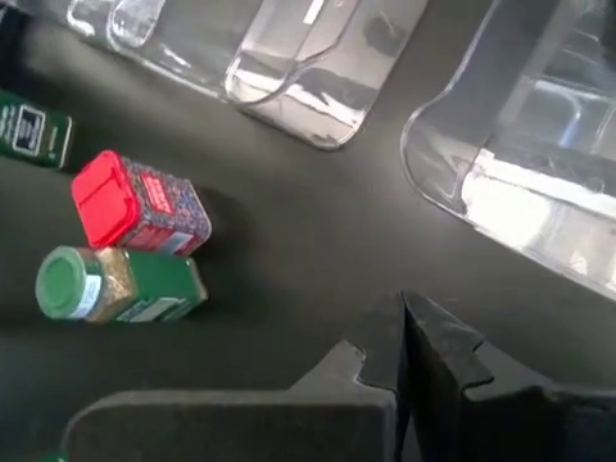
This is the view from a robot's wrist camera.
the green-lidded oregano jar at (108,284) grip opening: 0.051 meters
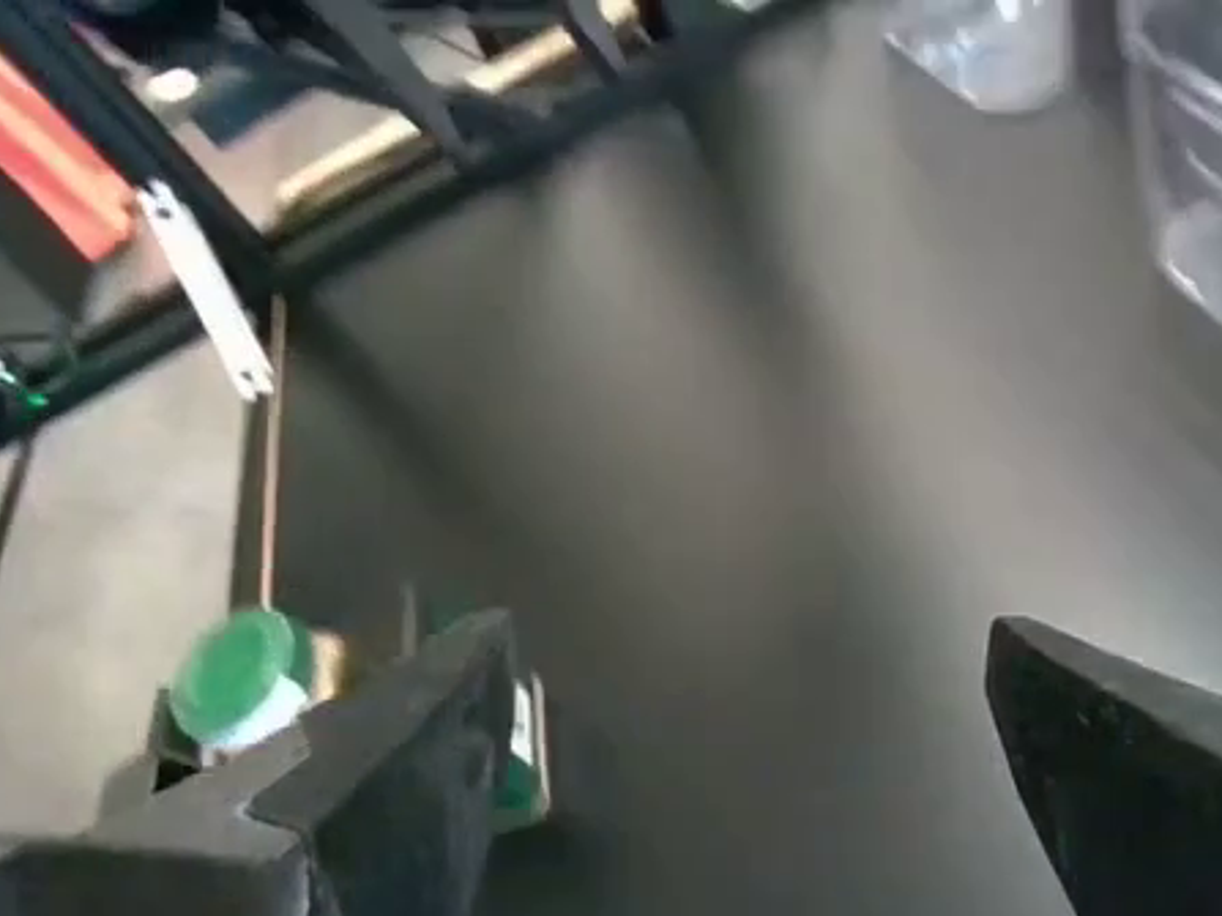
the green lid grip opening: 0.051 meters
